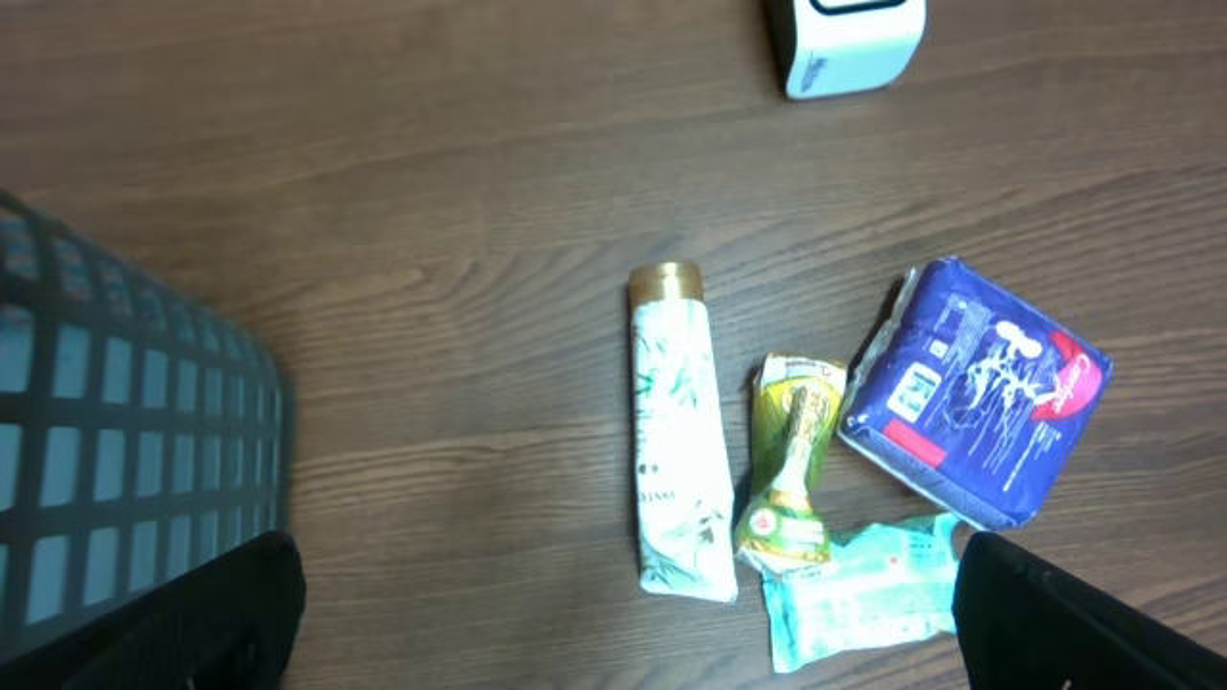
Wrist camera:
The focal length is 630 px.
- To widen the gap between the pantene tube and the purple packet at (978, 384) by nudging only the purple packet at (978, 384), which side of the purple packet at (978, 384) do you touch, left or right, in the camera's view? Format: JSON
- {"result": "left"}
- If a pointer moved straight across the picture from left to right, would it pass the pantene tube before the purple packet at (978, 384)? Format: JSON
- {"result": "yes"}
